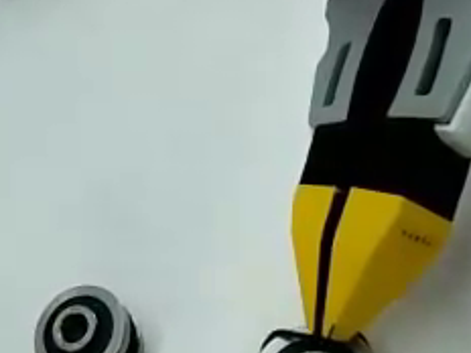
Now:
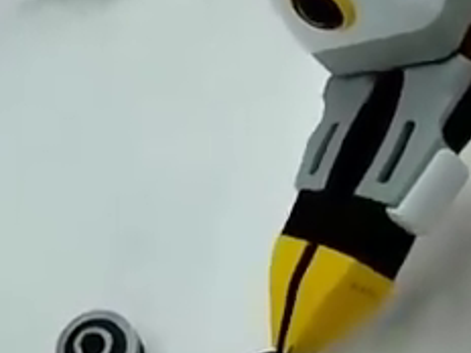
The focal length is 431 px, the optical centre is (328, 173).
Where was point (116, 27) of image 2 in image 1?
[98, 2]
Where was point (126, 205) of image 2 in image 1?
[113, 171]
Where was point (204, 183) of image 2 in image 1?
[197, 138]
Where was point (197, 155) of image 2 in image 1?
[189, 110]
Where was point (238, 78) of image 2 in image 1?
[228, 30]
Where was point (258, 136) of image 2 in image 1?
[255, 84]
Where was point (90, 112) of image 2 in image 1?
[72, 84]
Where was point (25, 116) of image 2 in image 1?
[6, 99]
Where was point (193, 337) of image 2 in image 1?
[195, 310]
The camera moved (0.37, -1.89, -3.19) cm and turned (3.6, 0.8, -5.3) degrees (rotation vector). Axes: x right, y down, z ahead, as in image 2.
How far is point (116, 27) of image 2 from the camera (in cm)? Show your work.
Same point in image 1: (98, 2)
Lens distortion: too large to triangulate
Depth ~ 48.2 cm
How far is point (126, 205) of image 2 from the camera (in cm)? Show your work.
Same point in image 1: (113, 171)
Lens distortion: too large to triangulate
Depth ~ 25.0 cm
